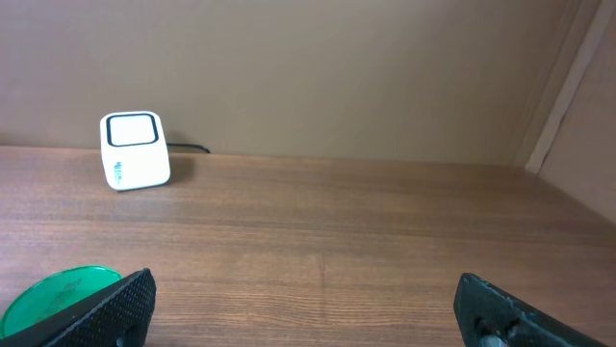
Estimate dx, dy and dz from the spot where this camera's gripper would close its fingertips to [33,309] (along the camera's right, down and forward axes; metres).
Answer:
(-0.169, 0.050, 0.097)

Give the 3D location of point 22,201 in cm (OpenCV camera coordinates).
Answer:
(-39.3, 4.1, 43.0)

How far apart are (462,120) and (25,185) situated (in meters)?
0.77

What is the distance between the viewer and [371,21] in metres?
0.54

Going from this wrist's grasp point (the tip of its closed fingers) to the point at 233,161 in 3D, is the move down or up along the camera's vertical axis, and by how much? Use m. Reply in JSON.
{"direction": "up", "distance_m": 0.055}

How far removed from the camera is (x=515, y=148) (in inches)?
26.08

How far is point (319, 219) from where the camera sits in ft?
1.46

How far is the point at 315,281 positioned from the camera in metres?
0.34

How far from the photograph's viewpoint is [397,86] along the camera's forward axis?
0.59 meters

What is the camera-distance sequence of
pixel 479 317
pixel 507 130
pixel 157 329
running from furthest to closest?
pixel 507 130 > pixel 157 329 > pixel 479 317

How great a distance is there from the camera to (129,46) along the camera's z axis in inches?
20.85

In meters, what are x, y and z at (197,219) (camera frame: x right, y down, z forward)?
(-0.146, 0.064, 0.423)

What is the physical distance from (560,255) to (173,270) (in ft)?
1.60

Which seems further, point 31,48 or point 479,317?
point 31,48

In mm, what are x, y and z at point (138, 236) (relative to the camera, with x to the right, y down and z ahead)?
(-206, 79, 383)

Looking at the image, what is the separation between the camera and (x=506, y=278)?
1.199 feet

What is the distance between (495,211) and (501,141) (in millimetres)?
228

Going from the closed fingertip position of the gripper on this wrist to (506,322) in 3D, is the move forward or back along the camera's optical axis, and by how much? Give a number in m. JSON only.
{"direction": "back", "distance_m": 0.024}

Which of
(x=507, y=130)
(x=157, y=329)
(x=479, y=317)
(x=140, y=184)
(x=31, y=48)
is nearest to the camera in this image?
(x=479, y=317)

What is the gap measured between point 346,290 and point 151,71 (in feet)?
1.61

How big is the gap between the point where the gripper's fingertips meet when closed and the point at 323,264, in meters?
0.28

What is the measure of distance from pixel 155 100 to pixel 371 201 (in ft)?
1.40

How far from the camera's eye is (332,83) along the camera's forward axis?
57.9cm

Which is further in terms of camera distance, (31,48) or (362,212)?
(31,48)

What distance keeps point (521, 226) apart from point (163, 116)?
0.63m

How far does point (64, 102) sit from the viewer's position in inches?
22.23

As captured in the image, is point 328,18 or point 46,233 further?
point 328,18
